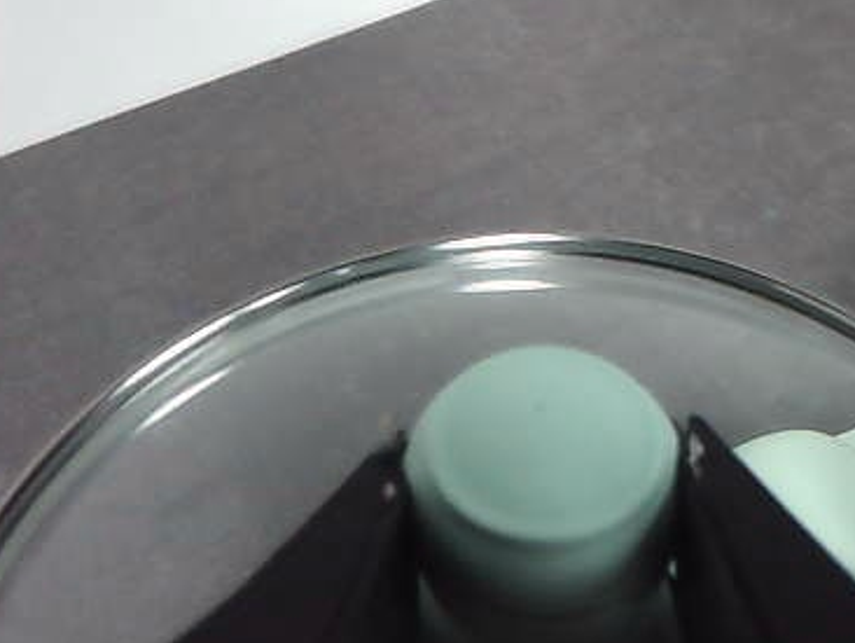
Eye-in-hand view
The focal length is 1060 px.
Q1. the mint-green knob, width
Tell me briefly.
A1. That'd be about 26mm.

